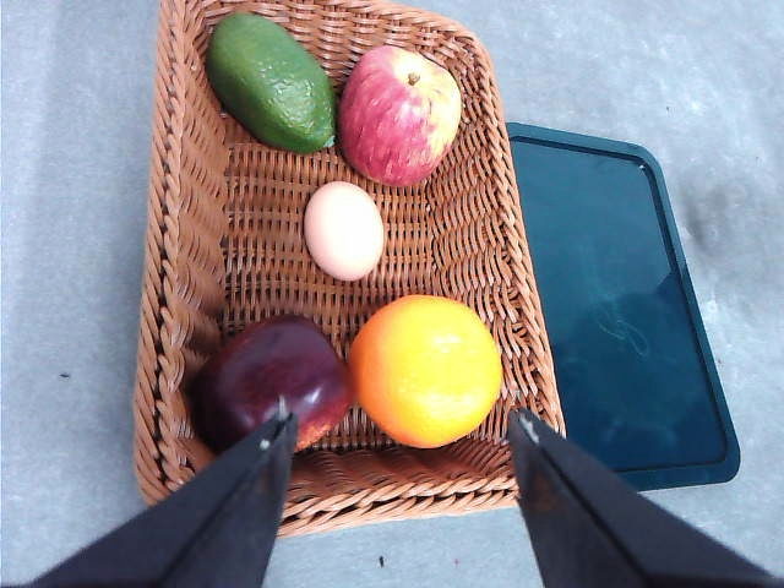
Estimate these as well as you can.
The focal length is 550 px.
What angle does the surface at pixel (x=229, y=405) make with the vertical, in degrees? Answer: 42
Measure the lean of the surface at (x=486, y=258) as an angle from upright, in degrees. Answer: 27
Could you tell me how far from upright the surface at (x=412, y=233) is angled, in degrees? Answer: 88
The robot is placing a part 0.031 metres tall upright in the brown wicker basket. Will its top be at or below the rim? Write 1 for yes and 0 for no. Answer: 1
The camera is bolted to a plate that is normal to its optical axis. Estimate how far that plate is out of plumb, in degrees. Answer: 61
